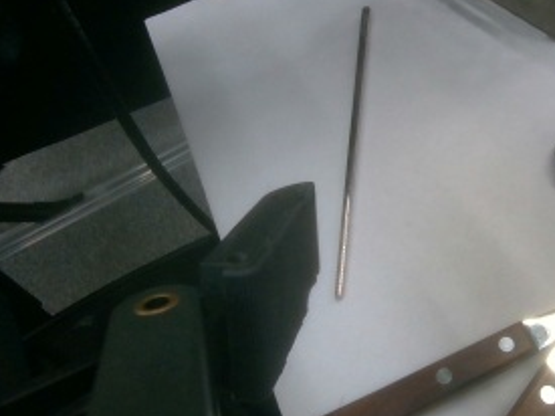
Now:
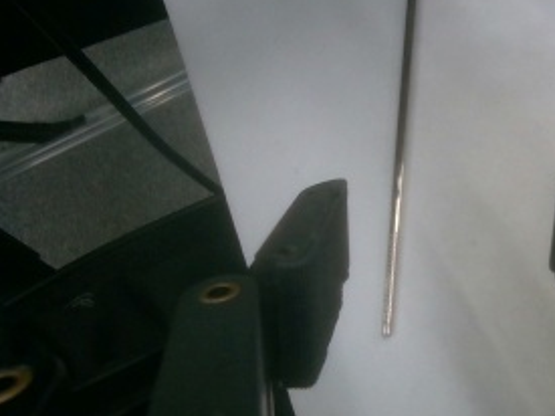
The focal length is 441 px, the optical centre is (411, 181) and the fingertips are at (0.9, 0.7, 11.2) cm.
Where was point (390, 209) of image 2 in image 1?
[342, 205]
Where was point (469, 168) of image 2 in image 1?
[405, 170]
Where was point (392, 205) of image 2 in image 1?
[344, 202]
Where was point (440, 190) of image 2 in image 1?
[383, 188]
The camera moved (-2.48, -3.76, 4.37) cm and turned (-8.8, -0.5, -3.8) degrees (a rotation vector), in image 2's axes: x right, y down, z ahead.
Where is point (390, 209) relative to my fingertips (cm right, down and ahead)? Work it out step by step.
In image 1: (342, 205)
Lens distortion: small
With the camera's turn undone = (342, 205) rotated by (8.8, 0.5, 3.8) degrees = (346, 133)
Disparity in y = 133 - 209 = -76 px
Pixels from centre = 133 - 181 = -48 px
Depth = (focal length * move down - pixels from centre * move ahead) / disparity = (441 * (-3.76) - (-48) * 4.37) / (-76) = (-1658.16 - (-209.76)) / (-76) = -1448.4 / (-76) = 19.1 cm
Right of the camera = (x - centre x) * depth / focal length = (390 - 411) * 19.1 / 441 = -0.9 cm
Down from the camera = (y - centre y) * depth / focal length = (209 - 181) * 19.1 / 441 = 1.2 cm
From the fingertips = (right, down, depth) - fingertips = (-0.9, 1.2, 19.1) - (0.9, 0.7, 11.2) = (-1.8, 0.5, 7.9) cm
Would closing now pinch that exact spot? no
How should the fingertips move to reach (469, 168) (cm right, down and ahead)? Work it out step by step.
In image 1: (405, 170)
Lens distortion: small
With the camera's turn undone = (405, 170) rotated by (8.8, 0.5, 3.8) degrees = (412, 101)
Disparity in y = 101 - 168 = -67 px
Pixels from centre = 101 - 181 = -80 px
Depth = (focal length * move down - pixels from centre * move ahead) / disparity = (441 * (-3.76) - (-80) * 4.37) / (-67) = (-1658.16 - (-349.6)) / (-67) = -1308.56 / (-67) = 19.5 cm
Right of the camera = (x - centre x) * depth / focal length = (469 - 411) * 19.5 / 441 = 2.6 cm
Down from the camera = (y - centre y) * depth / focal length = (168 - 181) * 19.5 / 441 = -0.6 cm
From the fingertips = (right, down, depth) - fingertips = (2.6, -0.6, 19.5) - (0.9, 0.7, 11.2) = (1.7, -1.3, 8.3) cm
Would closing now pinch that exact spot? no
